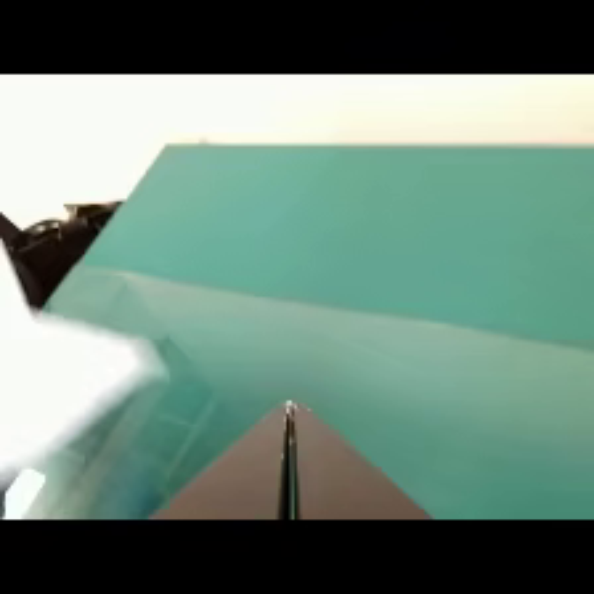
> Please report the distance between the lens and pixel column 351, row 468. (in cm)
12cm
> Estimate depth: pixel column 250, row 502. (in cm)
11cm
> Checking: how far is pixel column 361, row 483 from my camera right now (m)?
0.12m
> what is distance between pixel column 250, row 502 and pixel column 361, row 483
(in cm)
2cm
